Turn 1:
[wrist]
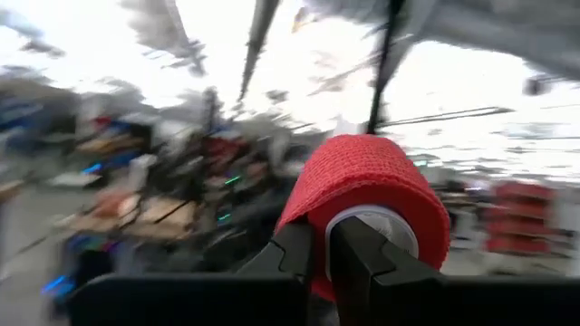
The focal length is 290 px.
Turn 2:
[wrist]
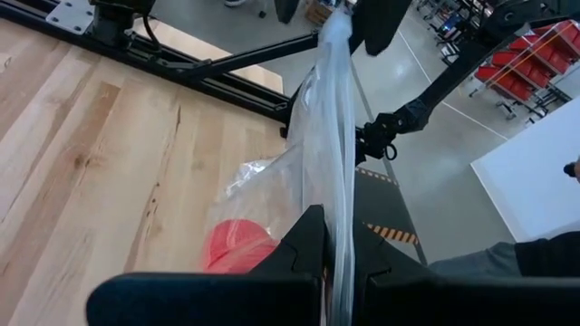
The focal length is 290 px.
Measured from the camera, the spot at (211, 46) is twenty-six inches away.
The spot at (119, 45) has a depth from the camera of twenty inches.
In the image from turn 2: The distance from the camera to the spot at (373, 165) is ninety inches.
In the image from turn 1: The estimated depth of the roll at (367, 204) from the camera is three inches.
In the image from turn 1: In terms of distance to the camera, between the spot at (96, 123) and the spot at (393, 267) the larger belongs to the spot at (96, 123).
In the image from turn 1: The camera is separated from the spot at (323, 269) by four inches.
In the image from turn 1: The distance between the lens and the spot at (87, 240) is eighty inches.
